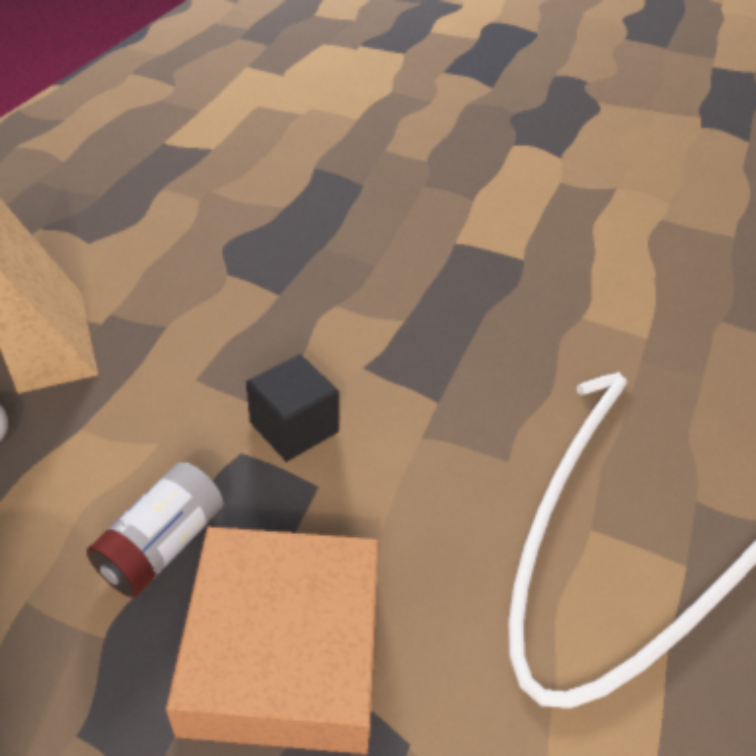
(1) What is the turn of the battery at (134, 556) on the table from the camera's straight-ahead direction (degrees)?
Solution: 29
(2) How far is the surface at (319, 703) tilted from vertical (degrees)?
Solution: 90
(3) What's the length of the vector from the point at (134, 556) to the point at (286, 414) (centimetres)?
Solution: 8
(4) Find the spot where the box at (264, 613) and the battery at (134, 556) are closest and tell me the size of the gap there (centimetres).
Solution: 1
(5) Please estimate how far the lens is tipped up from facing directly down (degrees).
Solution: 45
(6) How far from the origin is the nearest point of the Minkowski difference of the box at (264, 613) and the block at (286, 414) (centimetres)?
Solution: 5
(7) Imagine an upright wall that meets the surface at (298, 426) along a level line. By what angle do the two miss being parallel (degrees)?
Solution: 1
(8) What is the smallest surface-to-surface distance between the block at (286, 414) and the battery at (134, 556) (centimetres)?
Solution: 4
